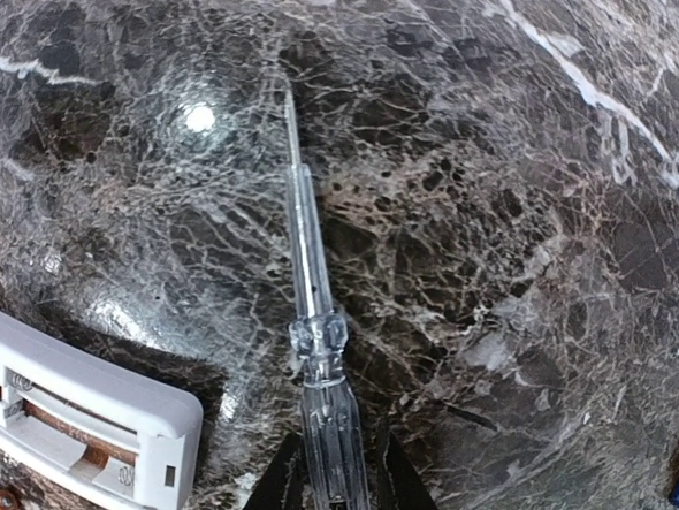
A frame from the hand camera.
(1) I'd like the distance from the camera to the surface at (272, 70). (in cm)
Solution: Maybe 9.6 cm.
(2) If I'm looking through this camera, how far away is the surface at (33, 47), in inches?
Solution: Approximately 3.7 in.
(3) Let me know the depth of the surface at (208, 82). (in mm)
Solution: Roughly 96 mm.
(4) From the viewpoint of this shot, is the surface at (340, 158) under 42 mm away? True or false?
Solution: False.
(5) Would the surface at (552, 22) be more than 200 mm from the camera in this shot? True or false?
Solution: False.
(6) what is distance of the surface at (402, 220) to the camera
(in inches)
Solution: It's roughly 3.8 in from the lens.
